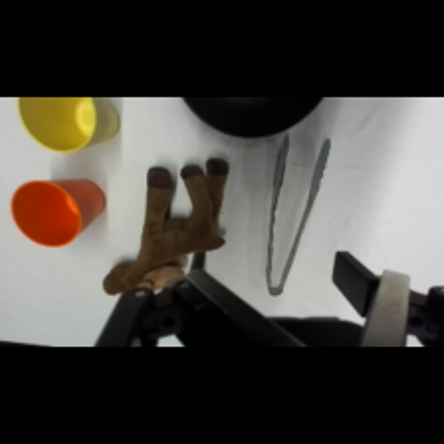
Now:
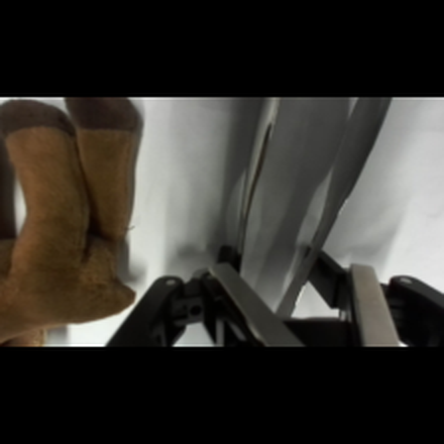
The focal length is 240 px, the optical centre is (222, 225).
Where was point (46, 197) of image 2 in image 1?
[201, 201]
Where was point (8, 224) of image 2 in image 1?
[170, 212]
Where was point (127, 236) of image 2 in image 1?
[218, 217]
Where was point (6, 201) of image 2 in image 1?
[170, 202]
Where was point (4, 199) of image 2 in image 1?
[170, 201]
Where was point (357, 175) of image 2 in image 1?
[319, 188]
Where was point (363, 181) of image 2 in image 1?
[322, 190]
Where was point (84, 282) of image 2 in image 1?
[211, 232]
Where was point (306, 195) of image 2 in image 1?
[297, 197]
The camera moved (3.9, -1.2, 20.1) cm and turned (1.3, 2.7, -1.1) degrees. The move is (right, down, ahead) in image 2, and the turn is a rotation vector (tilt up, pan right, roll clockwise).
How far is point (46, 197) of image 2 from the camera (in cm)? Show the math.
In image 1: (201, 201)
Lens distortion: small
With the camera's turn undone = (201, 201) rotated by (-1.3, -2.7, 1.1) degrees = (190, 206)
Shift in x = 190 - 46 = 144 px
Pixels from centre = 190 - 222 = -32 px
Depth = (focal length * move right - pixels from centre * move ahead) / shift = (240 * 3.9 - (-32) * 20.1) / 144 = (936 - (-643.2)) / 144 = 1579.2 / 144 = 11.0 cm
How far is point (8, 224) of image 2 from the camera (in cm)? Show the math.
In image 1: (170, 212)
Lens distortion: small
With the camera's turn undone = (170, 212) rotated by (-1.3, -2.7, 1.1) degrees = (158, 216)
Shift in x = 158 - 8 = 150 px
Pixels from centre = 158 - 222 = -64 px
Depth = (focal length * move right - pixels from centre * move ahead) / shift = (240 * 3.9 - (-64) * 20.1) / 150 = (936 - (-1286.4)) / 150 = 2222.4 / 150 = 14.8 cm
